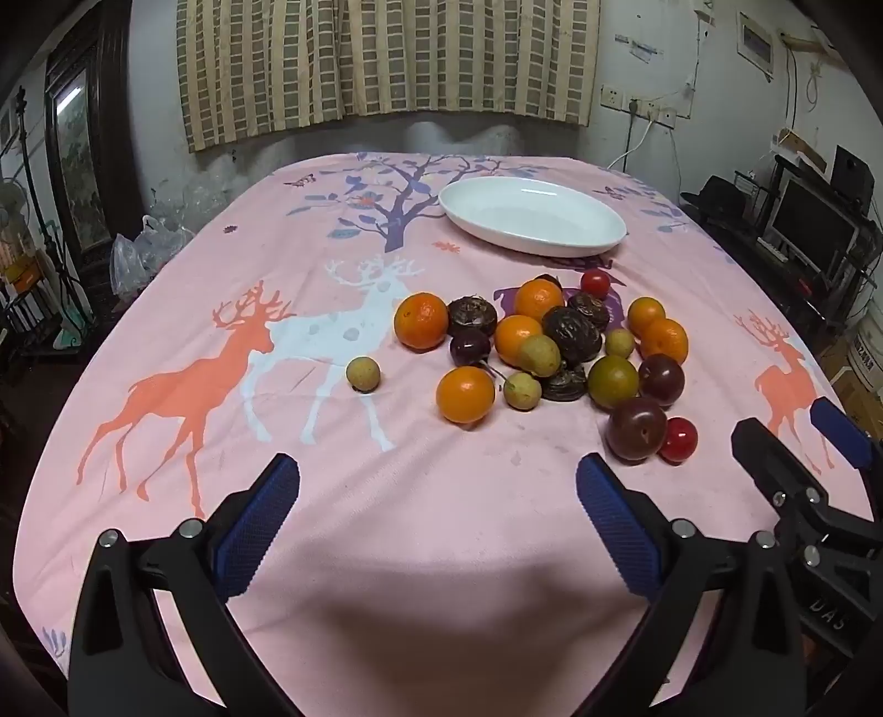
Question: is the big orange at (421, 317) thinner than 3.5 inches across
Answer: yep

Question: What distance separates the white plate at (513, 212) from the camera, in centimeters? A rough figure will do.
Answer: Maybe 45 centimeters.

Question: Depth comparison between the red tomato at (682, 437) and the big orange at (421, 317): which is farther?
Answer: the big orange

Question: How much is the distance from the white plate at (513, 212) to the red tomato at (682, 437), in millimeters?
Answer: 384 millimeters or so.

